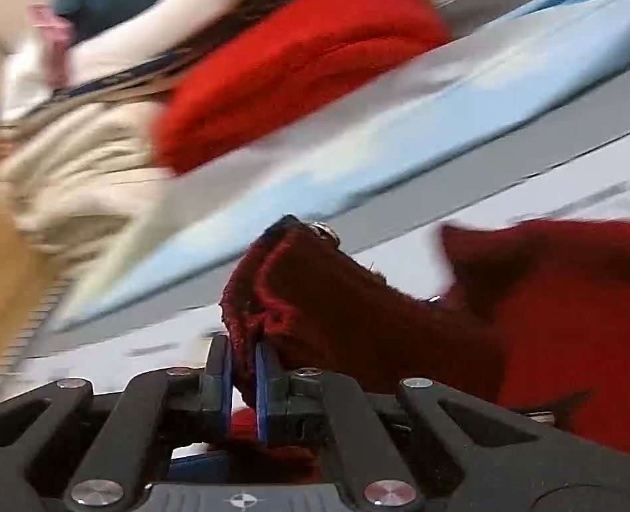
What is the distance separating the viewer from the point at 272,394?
0.100 meters

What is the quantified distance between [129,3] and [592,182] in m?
1.008

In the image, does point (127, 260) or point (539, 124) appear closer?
point (539, 124)

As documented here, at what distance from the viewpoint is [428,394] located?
0.294 ft

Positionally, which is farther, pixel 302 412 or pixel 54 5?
pixel 54 5

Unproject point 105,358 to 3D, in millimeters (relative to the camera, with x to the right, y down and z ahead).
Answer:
(-361, 184, 812)

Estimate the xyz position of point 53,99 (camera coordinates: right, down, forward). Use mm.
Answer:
(-609, -369, 1024)

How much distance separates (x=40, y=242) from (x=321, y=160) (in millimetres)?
891

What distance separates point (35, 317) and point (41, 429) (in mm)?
1419

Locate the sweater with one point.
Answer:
(615, 317)

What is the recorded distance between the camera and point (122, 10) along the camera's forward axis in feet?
3.241

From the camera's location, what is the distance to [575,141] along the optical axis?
0.498 meters

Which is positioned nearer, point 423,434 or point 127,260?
point 423,434

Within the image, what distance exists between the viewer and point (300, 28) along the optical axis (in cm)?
77.2

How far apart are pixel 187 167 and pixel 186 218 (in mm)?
101

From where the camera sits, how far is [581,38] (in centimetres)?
56.6

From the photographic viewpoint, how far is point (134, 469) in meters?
0.061

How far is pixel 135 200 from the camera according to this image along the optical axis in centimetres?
101.1
